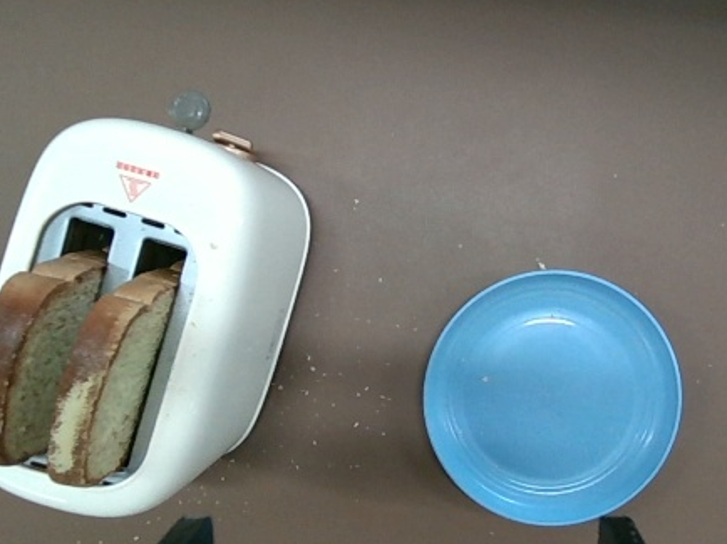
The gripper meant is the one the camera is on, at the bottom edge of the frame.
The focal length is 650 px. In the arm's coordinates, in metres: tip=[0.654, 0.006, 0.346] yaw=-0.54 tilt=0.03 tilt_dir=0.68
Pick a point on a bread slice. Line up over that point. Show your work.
Bread slice: at (36, 315)
Spot straight below the gripper: (432, 337)
Offset right in the picture ≈ -0.178 m
Offset up in the picture ≈ 0.045 m
Picture right, in the arm's axes = (cos(yaw), sin(yaw)) = (cos(-0.54), sin(-0.54)) = (0.858, -0.514)
Picture up, in the arm's axes = (-sin(yaw), cos(yaw)) = (0.514, 0.858)
Move = offset right × picture right + offset up × picture up = -0.178 × (0.858, -0.514) + 0.045 × (0.514, 0.858) = (-0.130, 0.130) m
New position = tip + move = (0.654, 0.006) + (-0.130, 0.130) = (0.524, 0.136) m
Distance to move = √((-0.130)² + 0.130²) = 0.184 m
Already lined up (within 0.02 m)? 0.184 ≥ 0.02, so no
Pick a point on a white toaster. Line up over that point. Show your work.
White toaster: at (151, 195)
Spot straight below the gripper: (432, 337)
Offset right in the picture ≈ -0.147 m
Offset up in the picture ≈ 0.103 m
Picture right, in the arm's axes = (cos(yaw), sin(yaw)) = (cos(-0.54), sin(-0.54)) = (0.858, -0.514)
Picture up, in the arm's axes = (-sin(yaw), cos(yaw)) = (0.514, 0.858)
Move = offset right × picture right + offset up × picture up = -0.147 × (0.858, -0.514) + 0.103 × (0.514, 0.858) = (-0.073, 0.164) m
New position = tip + move = (0.654, 0.006) + (-0.073, 0.164) = (0.581, 0.170) m
Distance to move = √((-0.073)² + 0.164²) = 0.180 m
Already lined up (within 0.02 m)? 0.180 ≥ 0.02, so no
